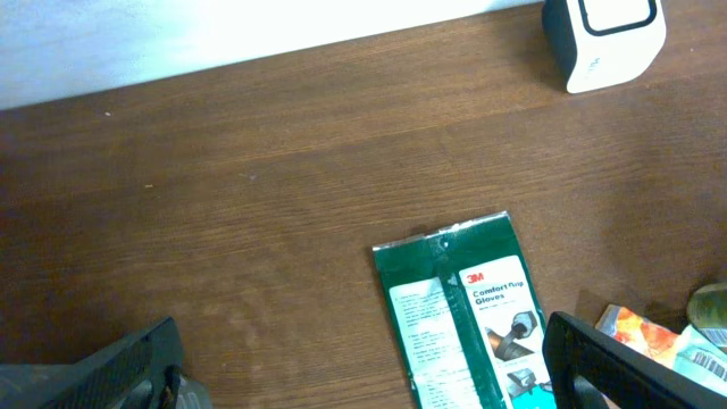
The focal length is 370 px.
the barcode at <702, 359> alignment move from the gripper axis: Right 282 millimeters and down 177 millimeters.
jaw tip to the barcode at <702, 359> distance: 363 millimeters.
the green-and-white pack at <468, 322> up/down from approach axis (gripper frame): Down 176 millimeters.
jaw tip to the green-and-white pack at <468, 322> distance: 275 millimeters.
